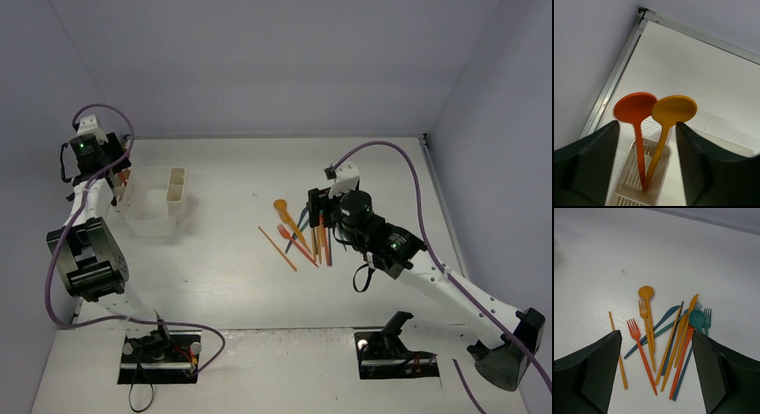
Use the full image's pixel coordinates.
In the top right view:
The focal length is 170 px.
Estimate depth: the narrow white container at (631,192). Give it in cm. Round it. approximately 17 cm
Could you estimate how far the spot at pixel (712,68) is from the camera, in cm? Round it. approximately 37 cm
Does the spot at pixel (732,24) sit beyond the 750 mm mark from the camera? no
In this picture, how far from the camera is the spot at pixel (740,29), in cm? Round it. approximately 36 cm
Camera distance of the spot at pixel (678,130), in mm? approximately 140 mm
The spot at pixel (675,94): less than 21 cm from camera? no
